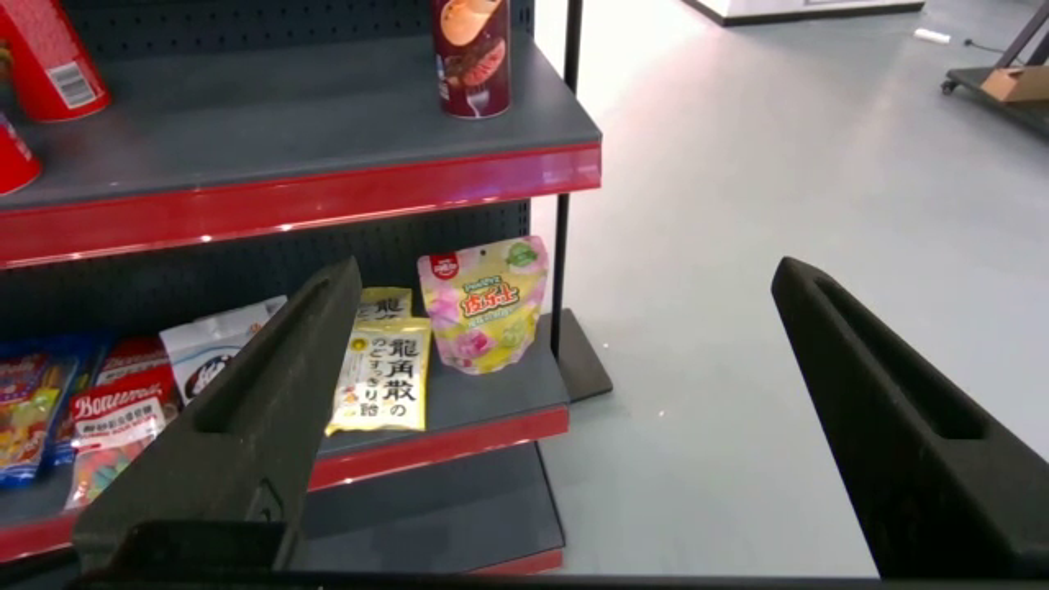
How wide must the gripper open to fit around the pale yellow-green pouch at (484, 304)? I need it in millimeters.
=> 166 mm
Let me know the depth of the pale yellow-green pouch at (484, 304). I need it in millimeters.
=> 753 mm
